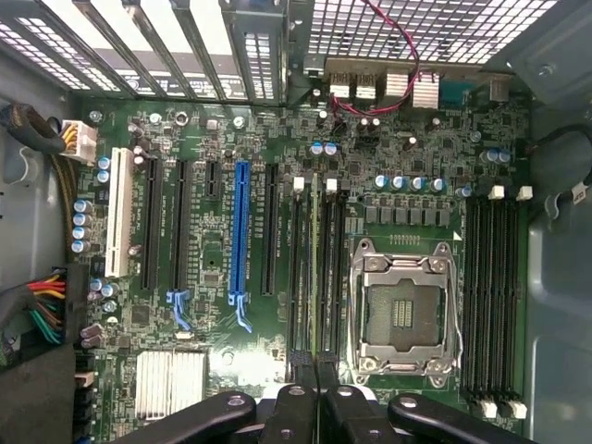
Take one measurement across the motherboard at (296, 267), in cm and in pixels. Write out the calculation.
Actual size ≈ 30.6 cm
Opposite edges: (91, 271), (525, 264)
Apparent size = √((525 − 91)² + (271 − 264)²) = 434 px
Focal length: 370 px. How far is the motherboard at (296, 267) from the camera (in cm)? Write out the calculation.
Depth = focal length × actual size ÷ apparent size = 370 × 30.6 ÷ 434 = 26.1 cm
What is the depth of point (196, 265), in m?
0.25
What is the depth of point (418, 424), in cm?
8.6
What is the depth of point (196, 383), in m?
0.24
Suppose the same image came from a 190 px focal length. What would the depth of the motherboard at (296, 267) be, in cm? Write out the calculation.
Depth = focal length × actual size ÷ apparent size = 190 × 30.6 ÷ 434 = 13.4 cm
